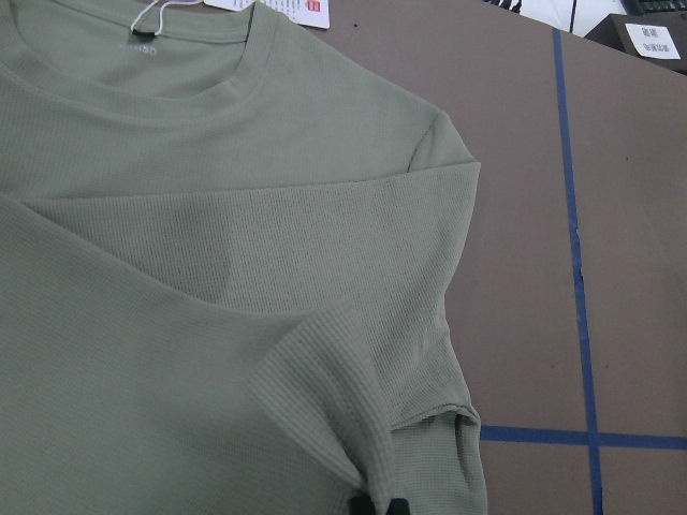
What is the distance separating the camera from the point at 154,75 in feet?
1.136

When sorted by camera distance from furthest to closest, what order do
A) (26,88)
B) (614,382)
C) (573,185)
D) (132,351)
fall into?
(573,185), (614,382), (26,88), (132,351)

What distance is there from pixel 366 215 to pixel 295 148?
7.2 centimetres

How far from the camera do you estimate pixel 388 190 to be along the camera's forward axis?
1.261ft

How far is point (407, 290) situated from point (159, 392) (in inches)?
7.08

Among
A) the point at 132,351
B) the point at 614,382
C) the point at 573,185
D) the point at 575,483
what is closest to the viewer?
the point at 132,351

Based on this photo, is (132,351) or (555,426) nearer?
(132,351)

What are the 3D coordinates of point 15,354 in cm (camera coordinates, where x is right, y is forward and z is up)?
(-17.7, 26.8, -5.1)

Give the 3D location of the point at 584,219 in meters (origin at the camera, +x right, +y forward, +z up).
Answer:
(0.216, 0.449, 0.037)

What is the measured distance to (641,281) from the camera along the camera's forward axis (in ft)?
1.478

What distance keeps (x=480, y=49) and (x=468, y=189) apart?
5.96 inches

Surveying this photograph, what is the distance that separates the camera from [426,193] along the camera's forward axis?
39.4cm

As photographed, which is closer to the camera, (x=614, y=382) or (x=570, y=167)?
(x=614, y=382)

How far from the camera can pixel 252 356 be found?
30.7 cm

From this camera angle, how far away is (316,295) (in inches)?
13.38

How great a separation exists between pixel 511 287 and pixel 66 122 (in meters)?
0.339

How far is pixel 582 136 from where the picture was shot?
0.480 metres

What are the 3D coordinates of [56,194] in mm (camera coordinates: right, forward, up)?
(-174, 301, 40)

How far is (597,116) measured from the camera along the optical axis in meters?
0.496

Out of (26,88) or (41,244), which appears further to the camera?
(26,88)

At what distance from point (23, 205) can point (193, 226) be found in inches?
3.82

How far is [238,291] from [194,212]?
60mm

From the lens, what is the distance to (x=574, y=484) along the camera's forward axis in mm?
367
